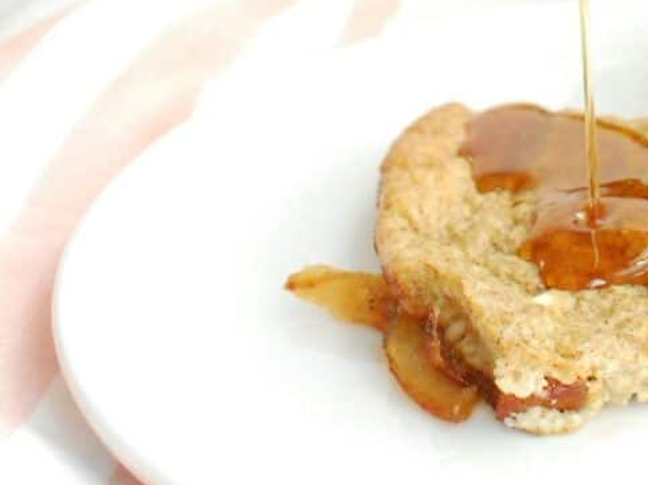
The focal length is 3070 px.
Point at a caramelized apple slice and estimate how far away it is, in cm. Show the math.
Location: (345, 295)
Endpoints: (289, 276), (395, 311)
Apparent size = √((395 - 289)² + (311 - 276)²) = 112 px
Real size ≈ 1.5 cm
Depth = focal length × real size / apparent size = 3070 × 1.5 / 112 = 41.1 cm
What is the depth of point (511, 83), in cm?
48.9
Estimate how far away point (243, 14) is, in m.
0.517
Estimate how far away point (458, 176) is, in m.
0.442
